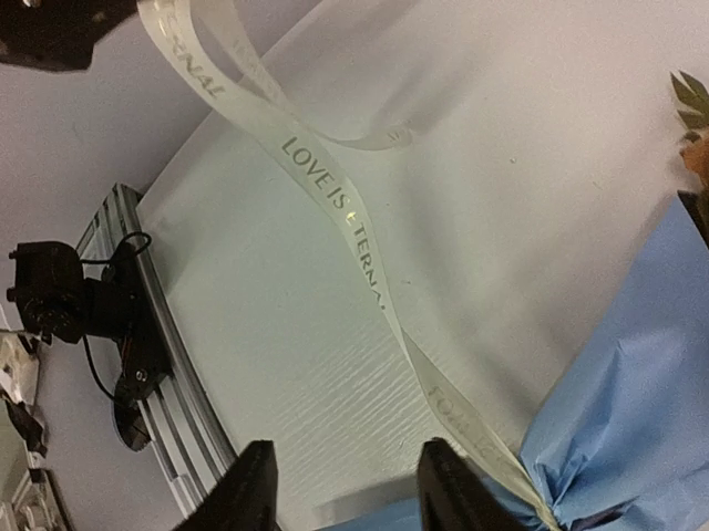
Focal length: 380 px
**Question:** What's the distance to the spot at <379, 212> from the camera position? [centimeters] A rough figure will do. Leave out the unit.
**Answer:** 30

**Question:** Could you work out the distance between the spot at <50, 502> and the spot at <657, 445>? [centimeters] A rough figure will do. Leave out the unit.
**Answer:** 79

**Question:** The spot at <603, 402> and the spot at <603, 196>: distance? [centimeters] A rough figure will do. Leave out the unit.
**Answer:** 15

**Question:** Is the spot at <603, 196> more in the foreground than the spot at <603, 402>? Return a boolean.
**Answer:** false

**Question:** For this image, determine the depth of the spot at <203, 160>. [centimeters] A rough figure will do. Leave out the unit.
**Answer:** 42

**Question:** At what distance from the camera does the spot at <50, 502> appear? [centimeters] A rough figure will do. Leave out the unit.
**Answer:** 43

